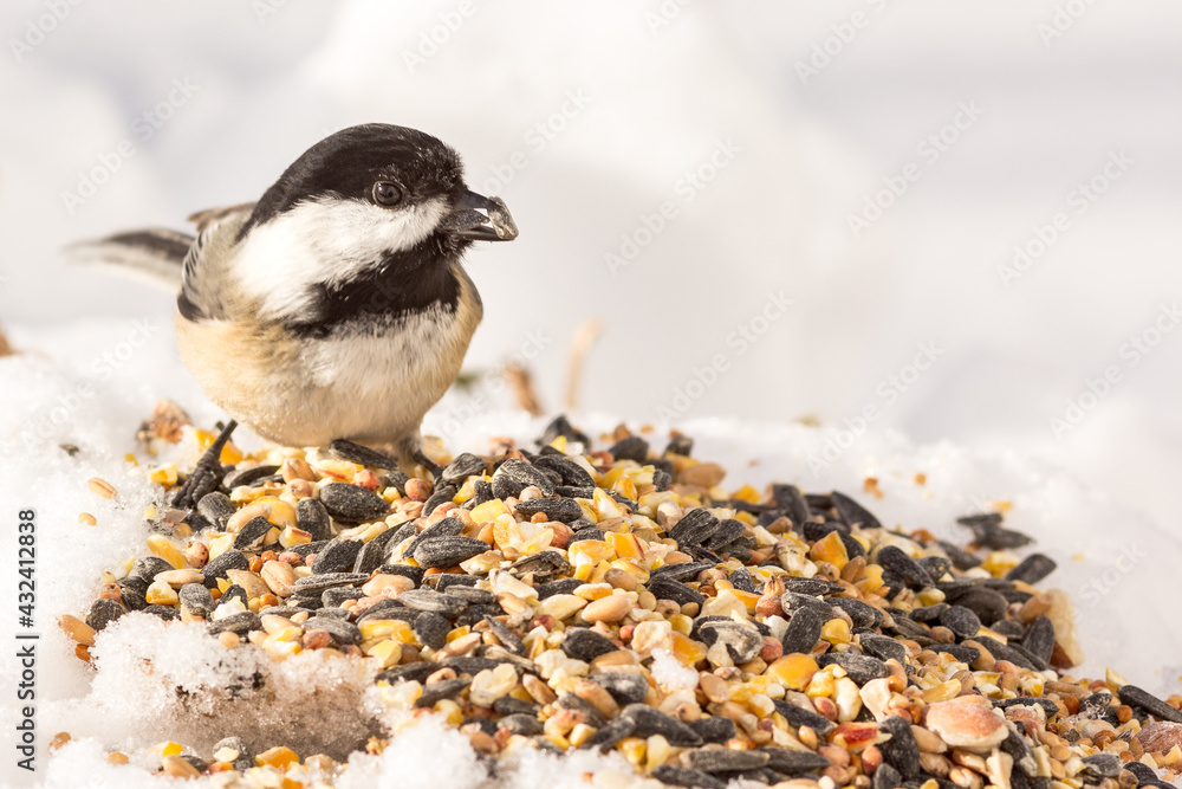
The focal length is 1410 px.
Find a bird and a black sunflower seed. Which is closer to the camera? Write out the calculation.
Bird: at (329, 290), depth ≈ 18.3 cm
Black sunflower seed: at (725, 760), depth ≈ 15.1 cm
Comparison: 15.1 < 18.3
Closer: black sunflower seed
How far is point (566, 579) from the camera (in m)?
0.171
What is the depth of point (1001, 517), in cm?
24.8
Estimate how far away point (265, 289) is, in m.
0.186
